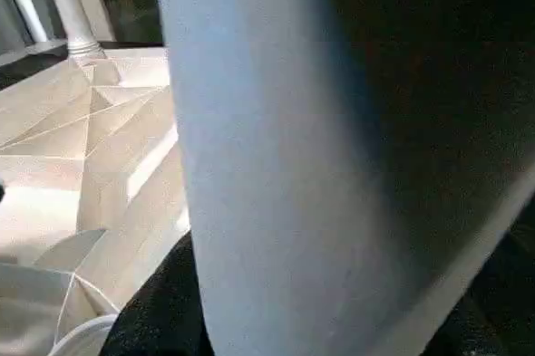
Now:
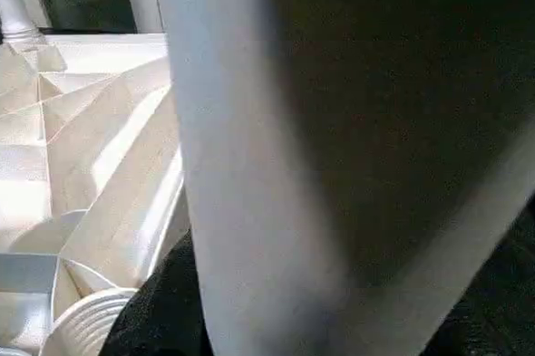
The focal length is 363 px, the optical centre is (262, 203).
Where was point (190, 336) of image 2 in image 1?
on the gripper
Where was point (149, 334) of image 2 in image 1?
on the gripper
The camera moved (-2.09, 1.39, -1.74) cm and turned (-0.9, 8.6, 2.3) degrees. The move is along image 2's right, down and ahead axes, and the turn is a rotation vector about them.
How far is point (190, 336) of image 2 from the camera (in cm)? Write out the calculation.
Match in image 1: it moves with the camera, so can't triangulate
Estimated depth: about 7.3 cm
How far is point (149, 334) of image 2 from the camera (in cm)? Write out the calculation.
Match in image 1: it moves with the camera, so can't triangulate
Estimated depth: about 7.1 cm
